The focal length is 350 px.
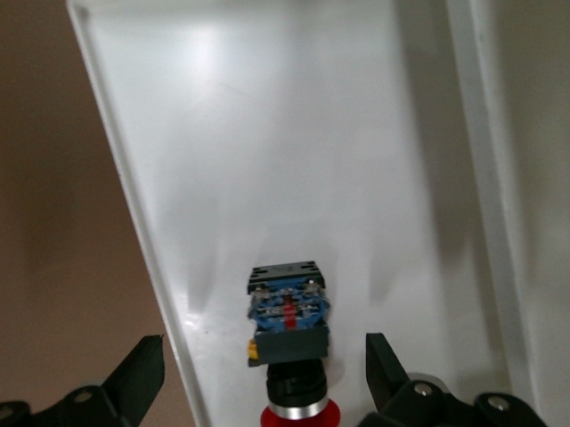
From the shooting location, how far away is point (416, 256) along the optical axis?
0.183 meters

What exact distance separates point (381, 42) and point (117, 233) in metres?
0.186

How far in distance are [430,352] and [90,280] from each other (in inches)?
8.34

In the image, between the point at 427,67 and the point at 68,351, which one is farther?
the point at 68,351

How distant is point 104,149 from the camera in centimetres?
20.7

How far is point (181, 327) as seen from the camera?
184mm

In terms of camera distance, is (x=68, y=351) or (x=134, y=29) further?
(x=68, y=351)

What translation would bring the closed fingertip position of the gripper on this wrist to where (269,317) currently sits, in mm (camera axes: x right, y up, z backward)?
(3, 15, 12)

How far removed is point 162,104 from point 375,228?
0.125 meters

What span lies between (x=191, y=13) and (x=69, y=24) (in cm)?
9.0

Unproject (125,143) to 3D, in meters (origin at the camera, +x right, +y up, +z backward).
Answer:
(-0.081, 0.036, -0.171)

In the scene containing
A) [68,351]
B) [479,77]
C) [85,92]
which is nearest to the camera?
[479,77]

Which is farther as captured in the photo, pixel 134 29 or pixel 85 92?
pixel 85 92

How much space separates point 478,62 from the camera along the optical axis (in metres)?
0.154

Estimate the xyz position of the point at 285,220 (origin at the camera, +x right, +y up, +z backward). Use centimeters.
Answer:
(-0.1, -0.3, -17.9)

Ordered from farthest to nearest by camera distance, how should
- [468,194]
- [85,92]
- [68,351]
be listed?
[68,351]
[85,92]
[468,194]

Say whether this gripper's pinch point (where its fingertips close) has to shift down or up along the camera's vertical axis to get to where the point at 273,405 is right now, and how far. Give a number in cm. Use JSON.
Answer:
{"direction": "down", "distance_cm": 2.8}

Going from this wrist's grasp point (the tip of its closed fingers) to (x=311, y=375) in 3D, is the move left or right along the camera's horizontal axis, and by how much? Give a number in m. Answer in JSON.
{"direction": "right", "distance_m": 0.022}

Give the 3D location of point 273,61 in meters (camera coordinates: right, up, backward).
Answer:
(-0.006, 0.075, -0.168)

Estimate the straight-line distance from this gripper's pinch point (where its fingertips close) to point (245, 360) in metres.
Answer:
0.035

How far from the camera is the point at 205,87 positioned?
0.169m

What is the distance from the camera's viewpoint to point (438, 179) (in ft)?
0.583

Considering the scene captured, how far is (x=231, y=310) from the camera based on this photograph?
0.605ft

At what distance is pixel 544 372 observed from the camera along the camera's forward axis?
6.79 inches

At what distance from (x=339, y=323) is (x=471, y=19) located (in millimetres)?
160

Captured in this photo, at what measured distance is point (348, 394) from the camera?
19.4cm

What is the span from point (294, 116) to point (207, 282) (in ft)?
0.318
